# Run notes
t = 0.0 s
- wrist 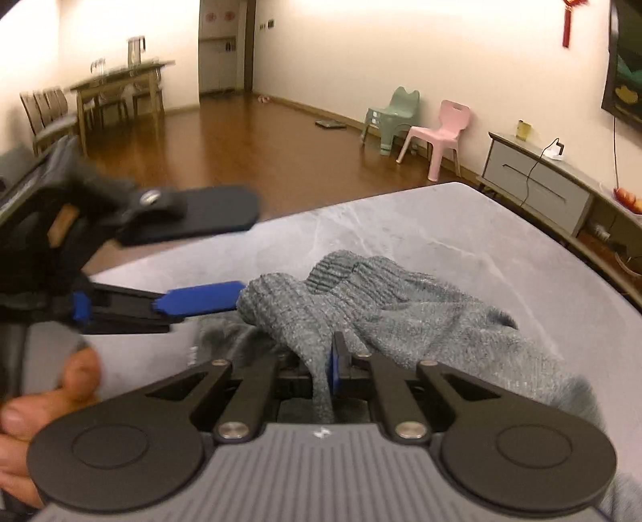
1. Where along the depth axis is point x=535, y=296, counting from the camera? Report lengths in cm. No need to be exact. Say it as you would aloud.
twenty-nine centimetres
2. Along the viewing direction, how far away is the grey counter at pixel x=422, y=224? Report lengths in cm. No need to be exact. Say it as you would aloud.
thirty-eight centimetres
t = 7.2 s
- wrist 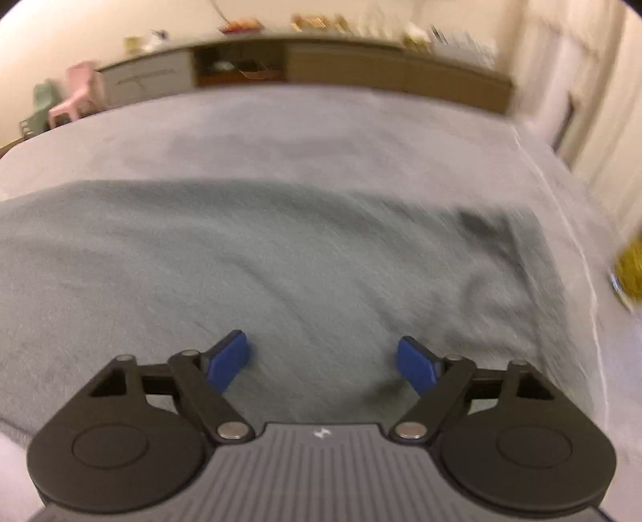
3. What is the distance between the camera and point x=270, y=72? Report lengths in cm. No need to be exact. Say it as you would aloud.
one hundred thirty-two centimetres
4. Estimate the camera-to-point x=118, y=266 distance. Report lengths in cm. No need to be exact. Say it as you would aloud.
eighteen centimetres
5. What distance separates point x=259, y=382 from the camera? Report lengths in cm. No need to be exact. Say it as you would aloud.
thirteen centimetres
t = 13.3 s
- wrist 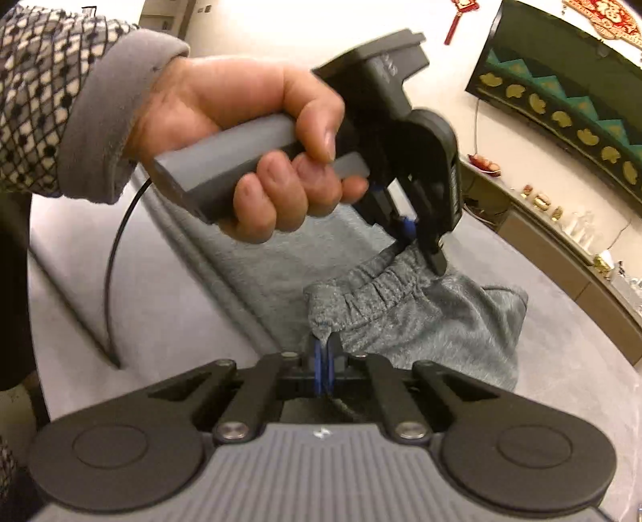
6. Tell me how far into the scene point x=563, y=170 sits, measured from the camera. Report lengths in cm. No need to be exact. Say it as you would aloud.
one hundred twenty-six centimetres
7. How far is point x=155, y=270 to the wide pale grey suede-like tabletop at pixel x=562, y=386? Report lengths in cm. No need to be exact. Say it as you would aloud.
forty-three centimetres
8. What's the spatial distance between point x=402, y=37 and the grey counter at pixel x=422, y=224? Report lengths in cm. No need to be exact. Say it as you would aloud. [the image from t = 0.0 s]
two hundred thirty-two centimetres
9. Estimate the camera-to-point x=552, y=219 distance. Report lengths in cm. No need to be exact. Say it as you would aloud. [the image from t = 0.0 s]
one hundred fifteen centimetres
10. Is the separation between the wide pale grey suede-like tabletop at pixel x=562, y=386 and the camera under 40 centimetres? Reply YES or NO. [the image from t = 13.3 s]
YES
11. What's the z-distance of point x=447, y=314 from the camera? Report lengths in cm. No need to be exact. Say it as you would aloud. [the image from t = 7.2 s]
fifteen centimetres
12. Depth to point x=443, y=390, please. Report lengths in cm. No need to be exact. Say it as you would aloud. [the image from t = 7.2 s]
seven centimetres
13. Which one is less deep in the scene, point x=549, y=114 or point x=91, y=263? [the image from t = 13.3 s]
point x=91, y=263
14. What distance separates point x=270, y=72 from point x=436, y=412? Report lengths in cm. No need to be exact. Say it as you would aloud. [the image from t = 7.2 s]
one hundred sixty-eight centimetres
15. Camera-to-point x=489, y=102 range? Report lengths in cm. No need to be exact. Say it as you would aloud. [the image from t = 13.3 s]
one hundred thirty-seven centimetres
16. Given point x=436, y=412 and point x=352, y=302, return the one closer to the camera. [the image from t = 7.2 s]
point x=436, y=412
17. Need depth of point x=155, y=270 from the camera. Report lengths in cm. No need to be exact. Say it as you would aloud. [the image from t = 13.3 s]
twenty-two centimetres
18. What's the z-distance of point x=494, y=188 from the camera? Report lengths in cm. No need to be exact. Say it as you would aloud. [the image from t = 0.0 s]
one hundred forty-one centimetres
